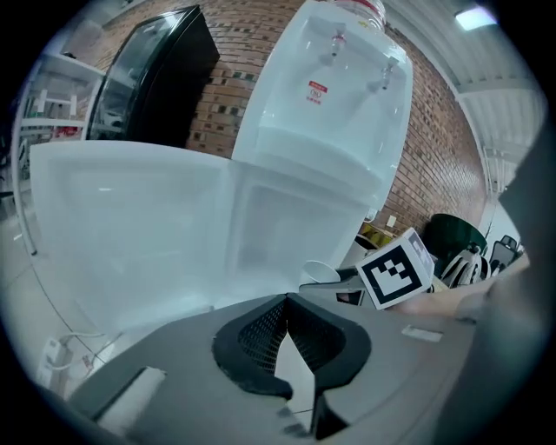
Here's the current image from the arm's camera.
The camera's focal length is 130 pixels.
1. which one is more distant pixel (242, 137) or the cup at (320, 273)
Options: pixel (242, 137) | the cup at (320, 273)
the cup at (320, 273)
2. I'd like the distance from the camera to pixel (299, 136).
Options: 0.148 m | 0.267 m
0.148 m
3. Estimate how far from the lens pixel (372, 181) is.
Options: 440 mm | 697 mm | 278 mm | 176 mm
176 mm
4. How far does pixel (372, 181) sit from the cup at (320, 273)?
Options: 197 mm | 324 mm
197 mm
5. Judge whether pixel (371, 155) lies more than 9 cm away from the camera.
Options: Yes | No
Yes
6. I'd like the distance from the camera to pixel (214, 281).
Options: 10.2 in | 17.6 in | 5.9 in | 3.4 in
10.2 in
